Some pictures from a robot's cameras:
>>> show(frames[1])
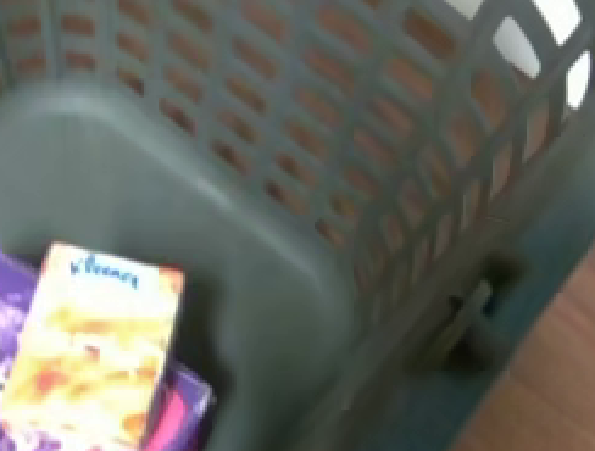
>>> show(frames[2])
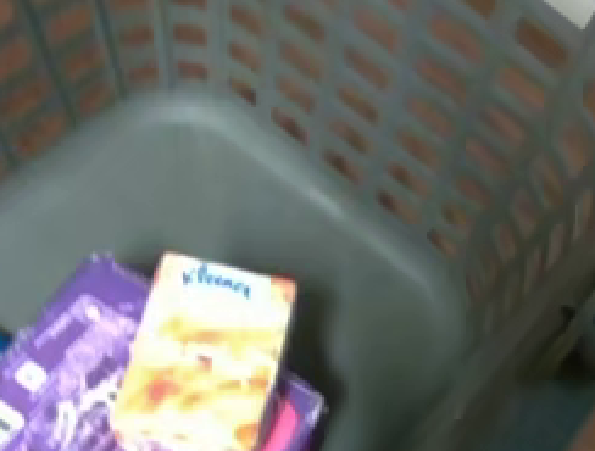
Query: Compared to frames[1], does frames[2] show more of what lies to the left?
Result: yes
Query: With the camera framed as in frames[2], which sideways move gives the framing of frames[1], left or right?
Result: right
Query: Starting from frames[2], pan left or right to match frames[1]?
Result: right
